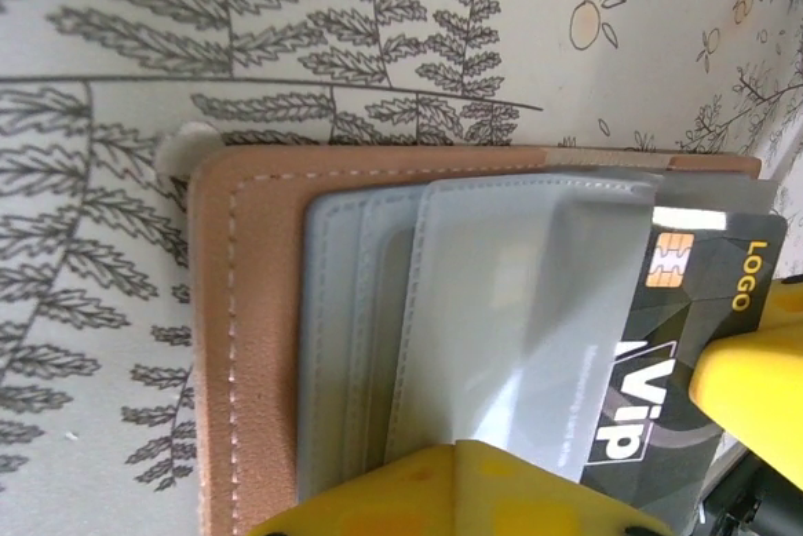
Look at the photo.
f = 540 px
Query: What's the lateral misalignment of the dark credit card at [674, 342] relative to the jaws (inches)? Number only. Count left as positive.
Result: -1.8
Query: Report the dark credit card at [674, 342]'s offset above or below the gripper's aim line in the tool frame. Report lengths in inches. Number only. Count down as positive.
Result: -0.4
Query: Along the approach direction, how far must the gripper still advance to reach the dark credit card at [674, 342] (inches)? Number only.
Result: 1.0
